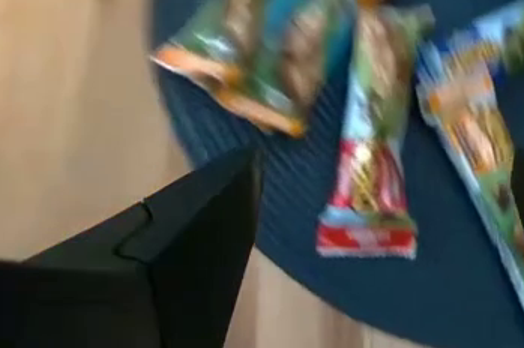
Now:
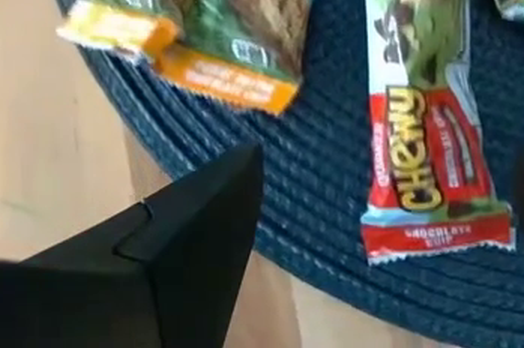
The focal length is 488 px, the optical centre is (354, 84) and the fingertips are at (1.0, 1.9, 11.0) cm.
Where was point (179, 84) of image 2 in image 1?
[227, 107]
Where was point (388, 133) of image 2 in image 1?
[353, 162]
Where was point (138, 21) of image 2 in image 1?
[215, 64]
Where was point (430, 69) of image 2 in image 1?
[383, 132]
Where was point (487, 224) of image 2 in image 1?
[400, 236]
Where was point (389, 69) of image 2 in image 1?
[361, 125]
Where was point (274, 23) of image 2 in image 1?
[298, 86]
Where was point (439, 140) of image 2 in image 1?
[381, 174]
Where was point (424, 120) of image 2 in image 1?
[375, 160]
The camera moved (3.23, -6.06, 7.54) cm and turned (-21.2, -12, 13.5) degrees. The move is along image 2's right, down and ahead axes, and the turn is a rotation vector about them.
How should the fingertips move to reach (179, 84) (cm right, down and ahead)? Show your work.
Match in image 1: (227, 107)
Lens distortion: small
Without the rotation = (227, 107) rotated by (21.2, 12, -13.5) degrees = (316, -58)
Shift in y = -58 - 84 = -142 px
Pixels from centre = -58 - 84 = -142 px
Depth = (focal length * move down - pixels from centre * move ahead) / shift = (488 * (-6.06) - (-142) * 7.54) / (-142) = (-2957.28 - (-1070.68)) / (-142) = -1886.6 / (-142) = 13.3 cm
Right of the camera = (x - centre x) * depth / focal length = (179 - 354) * 13.3 / 488 = -4.8 cm
Down from the camera = (y - centre y) * depth / focal length = (84 - 84) * 13.3 / 488 = 0.0 cm
Offset = (right, down, depth) - fingertips = (-4.8, 0.0, 13.3) - (1.0, 1.9, 11.0) = (-5.8, -1.9, 2.3) cm
Between the fingers? no
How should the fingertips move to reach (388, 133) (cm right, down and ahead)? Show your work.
Match in image 1: (353, 162)
Lens distortion: small
Without the rotation = (353, 162) rotated by (21.2, 12, -13.5) degrees = (455, -35)
Shift in y = -35 - 133 = -168 px
Pixels from centre = -35 - 84 = -119 px
Depth = (focal length * move down - pixels from centre * move ahead) / shift = (488 * (-6.06) - (-119) * 7.54) / (-168) = (-2957.28 - (-897.26)) / (-168) = -2060.02 / (-168) = 12.3 cm
Right of the camera = (x - centre x) * depth / focal length = (388 - 354) * 12.3 / 488 = 0.9 cm
Down from the camera = (y - centre y) * depth / focal length = (133 - 84) * 12.3 / 488 = 1.2 cm
Offset = (right, down, depth) - fingertips = (0.9, 1.2, 12.3) - (1.0, 1.9, 11.0) = (-0.1, -0.7, 1.3) cm
Between the fingers? maybe
